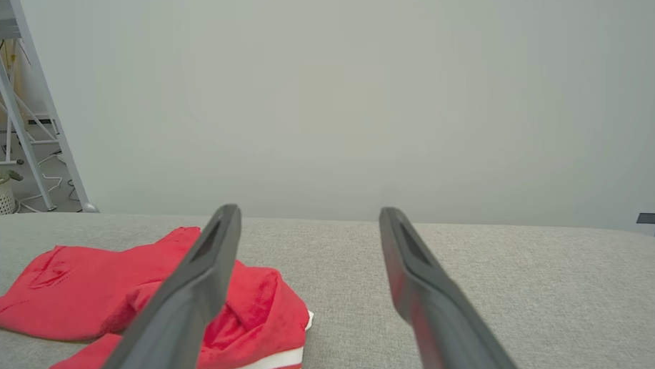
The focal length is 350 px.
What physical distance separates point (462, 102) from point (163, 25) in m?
0.528

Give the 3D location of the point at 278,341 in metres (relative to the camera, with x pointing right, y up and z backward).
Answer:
(-0.032, -0.103, -0.227)

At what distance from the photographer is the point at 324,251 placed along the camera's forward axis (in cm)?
39.9

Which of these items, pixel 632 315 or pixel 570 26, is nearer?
pixel 632 315

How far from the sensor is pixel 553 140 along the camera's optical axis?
0.576 m

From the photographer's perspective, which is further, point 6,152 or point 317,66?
point 6,152

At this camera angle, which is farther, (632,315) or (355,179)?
(355,179)

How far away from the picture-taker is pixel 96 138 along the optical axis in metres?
0.730

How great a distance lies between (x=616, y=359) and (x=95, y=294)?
42.6cm

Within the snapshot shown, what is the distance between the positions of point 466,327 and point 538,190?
633 mm

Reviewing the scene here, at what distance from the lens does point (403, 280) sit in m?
0.085

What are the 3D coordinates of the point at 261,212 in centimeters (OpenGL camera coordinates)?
(-13.8, -5.9, -72.7)

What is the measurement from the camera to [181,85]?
0.642 meters

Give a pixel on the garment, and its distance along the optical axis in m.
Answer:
(84, 292), 0.308 m

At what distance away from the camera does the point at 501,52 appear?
0.532m

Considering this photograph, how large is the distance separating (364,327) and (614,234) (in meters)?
0.366

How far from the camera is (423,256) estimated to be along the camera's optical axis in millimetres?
88

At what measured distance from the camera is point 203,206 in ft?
2.466
